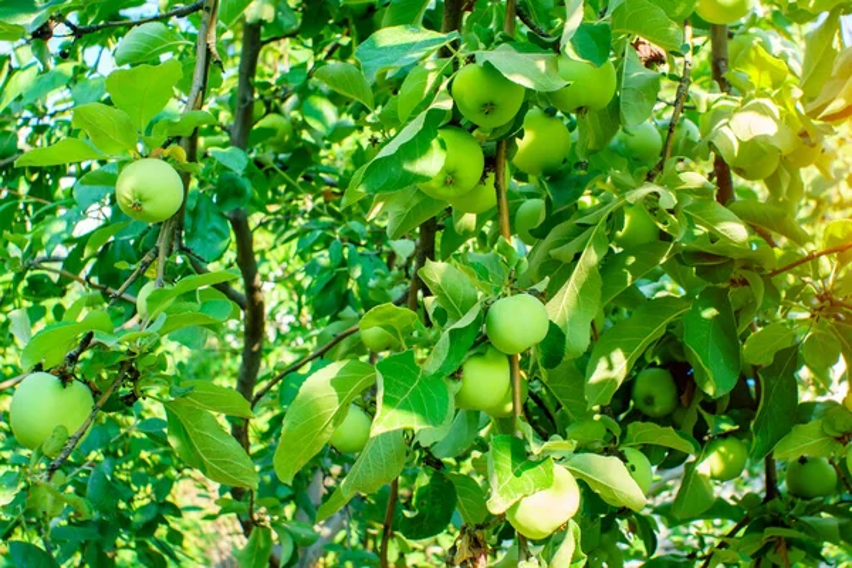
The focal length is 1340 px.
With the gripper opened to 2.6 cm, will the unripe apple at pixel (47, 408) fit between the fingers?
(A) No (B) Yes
(A)
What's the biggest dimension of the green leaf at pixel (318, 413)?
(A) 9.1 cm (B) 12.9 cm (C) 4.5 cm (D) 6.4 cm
(A)
